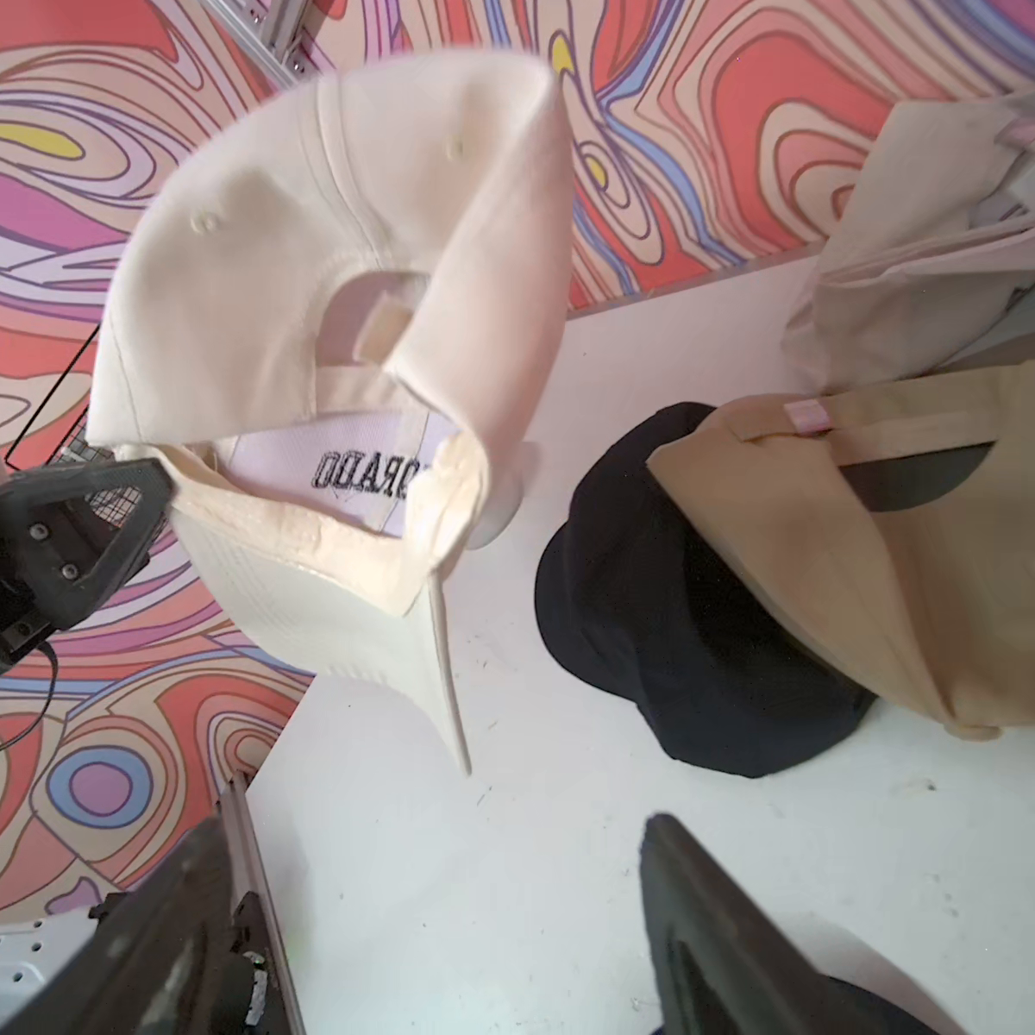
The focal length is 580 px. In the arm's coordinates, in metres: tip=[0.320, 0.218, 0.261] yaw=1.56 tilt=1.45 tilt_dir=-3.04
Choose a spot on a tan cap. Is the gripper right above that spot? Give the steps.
Tan cap: pixel (984, 536)
Spot straight below the gripper: below the picture
Gap right in the picture ≈ 0.130 m
Gap up in the picture ≈ 0.152 m
Picture right, in the arm's axes = (cos(yaw), sin(yaw)) = (cos(1.56), sin(1.56)) = (0.011, 1.000)
Picture up, in the arm's axes = (-sin(yaw), cos(yaw)) = (-1.000, 0.011)
Move = gap right × picture right + gap up × picture up = 0.130 × (0.011, 1.000) + 0.152 × (-1.000, 0.011) = (-0.151, 0.132) m
New position = tip + move = (0.320, 0.218) + (-0.151, 0.132) = (0.169, 0.350) m
Distance to move = √((-0.151)² + 0.132²) = 0.201 m
Lined up (within 0.02 m)? 0.201 ≥ 0.02, so no
